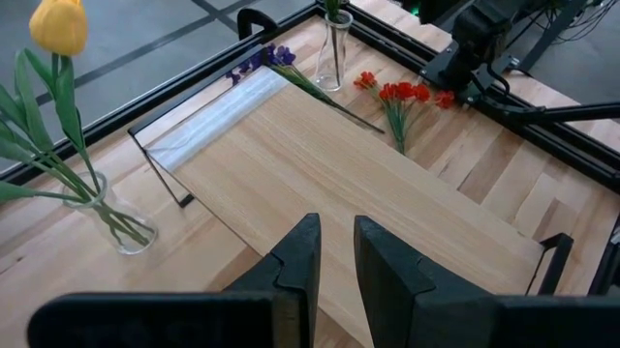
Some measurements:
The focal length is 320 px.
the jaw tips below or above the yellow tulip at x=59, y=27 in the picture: Below.
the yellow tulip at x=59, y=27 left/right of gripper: Left.
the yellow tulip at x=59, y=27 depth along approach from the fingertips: 15 centimeters.
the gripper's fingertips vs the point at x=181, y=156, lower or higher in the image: Lower.
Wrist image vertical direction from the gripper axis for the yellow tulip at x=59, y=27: Up.
